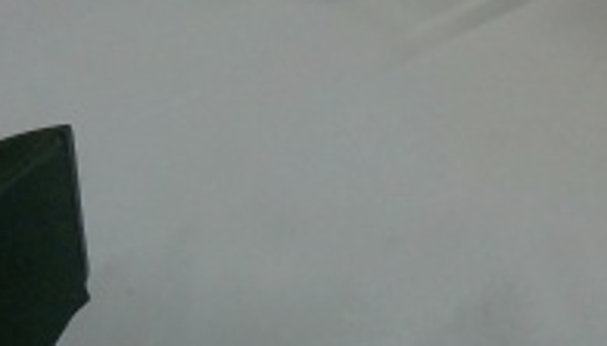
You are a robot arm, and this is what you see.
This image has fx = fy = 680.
(1) Give me the range from the camera to pixel <297, 42>.
a. 119mm b. 242mm c. 494mm d. 58mm
Solution: b
(2) Tell me the distance from the viewpoint to pixel <580, 297>.
a. 302mm b. 181mm
Solution: b
(3) What is the depth value of pixel <23, 29>?
a. 493mm b. 334mm c. 227mm
Solution: c
(4) does pixel <175, 307> exceed 100mm in distance from the camera
a. Yes b. No
Solution: a
(5) Is the distance from the camera to pixel <203, 266> smaller than the distance from the camera to pixel <150, 35>?
a. Yes b. No
Solution: a
(6) Quick one: depth of pixel <564, 250>?
a. 73mm b. 192mm c. 118mm d. 312mm
Solution: b
(7) Pixel <203, 266> to pixel <297, 42>, how far?
a. 61mm b. 23mm c. 101mm d. 37mm
Solution: c
